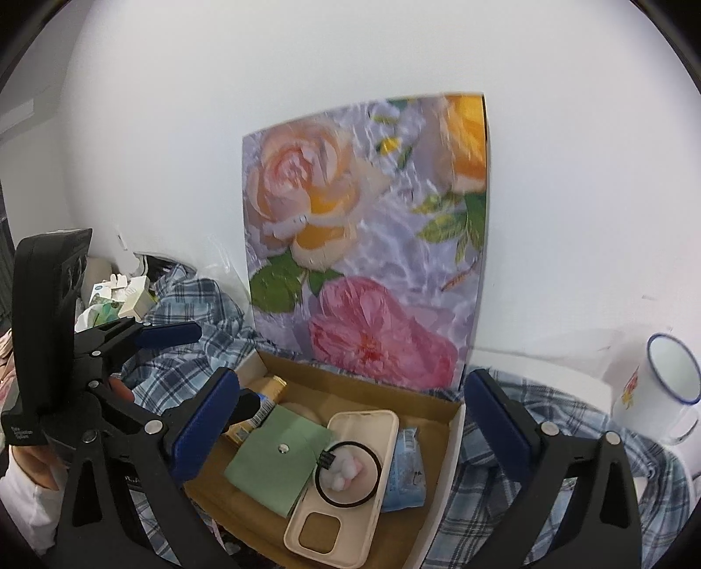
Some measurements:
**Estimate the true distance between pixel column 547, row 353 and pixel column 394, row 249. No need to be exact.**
25 centimetres

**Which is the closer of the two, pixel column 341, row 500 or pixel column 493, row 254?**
pixel column 341, row 500

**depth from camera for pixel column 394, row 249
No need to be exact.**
24 centimetres

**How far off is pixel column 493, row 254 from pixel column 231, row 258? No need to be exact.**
41 centimetres

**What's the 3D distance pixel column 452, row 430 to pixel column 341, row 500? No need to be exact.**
11 centimetres

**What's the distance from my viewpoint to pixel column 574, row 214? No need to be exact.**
19 centimetres

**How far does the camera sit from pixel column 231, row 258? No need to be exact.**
45 centimetres

